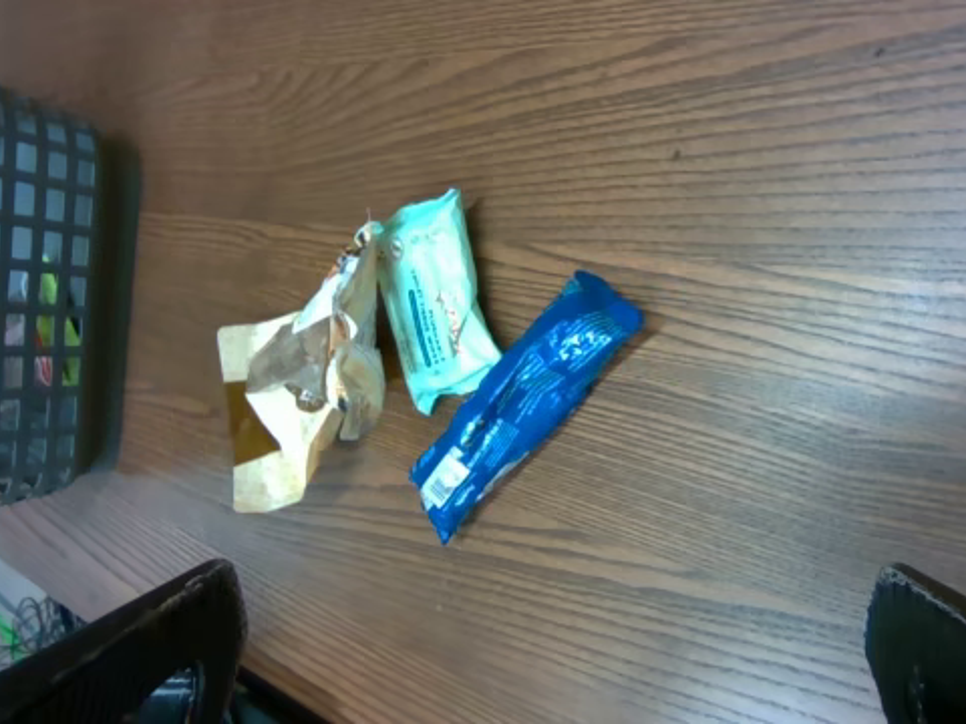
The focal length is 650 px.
**Question:** Turned upside down by a half turn, would the image show the brown packet at x=300, y=360 in its left half?
**Answer:** No.

**Question:** If the brown packet at x=300, y=360 shifted slightly left in the frame, would the horizontal distance between the brown packet at x=300, y=360 and the blue packet at x=538, y=383 shrink?
**Answer:** No.

